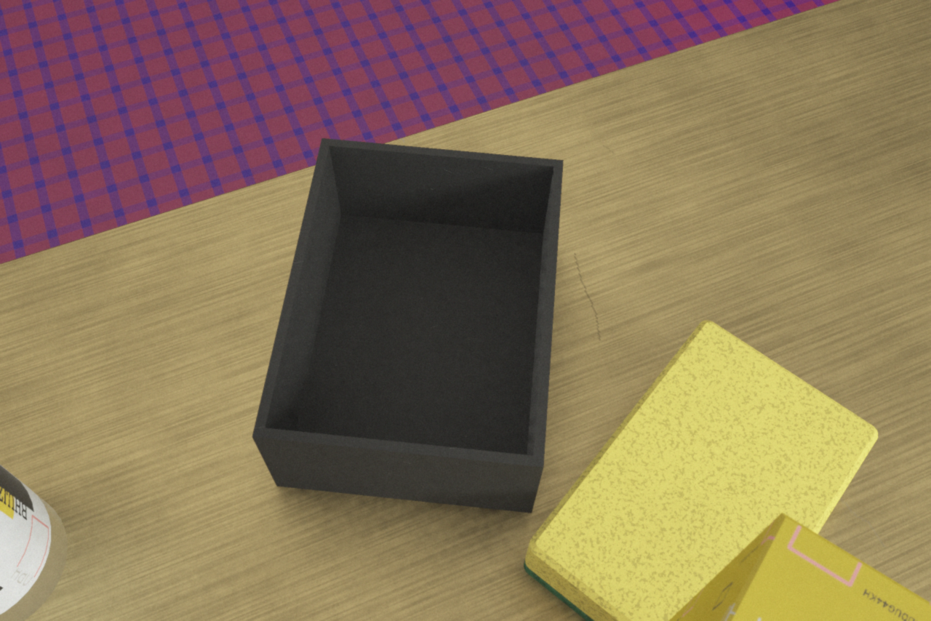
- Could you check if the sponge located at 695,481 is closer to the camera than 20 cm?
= No
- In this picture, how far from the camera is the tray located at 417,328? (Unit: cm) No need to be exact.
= 35
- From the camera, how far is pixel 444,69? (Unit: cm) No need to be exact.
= 168
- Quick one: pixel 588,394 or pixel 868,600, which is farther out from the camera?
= pixel 588,394
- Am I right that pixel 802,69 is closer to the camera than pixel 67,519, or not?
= No
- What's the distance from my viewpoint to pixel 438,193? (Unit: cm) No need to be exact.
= 36
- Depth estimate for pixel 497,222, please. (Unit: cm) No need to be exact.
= 37
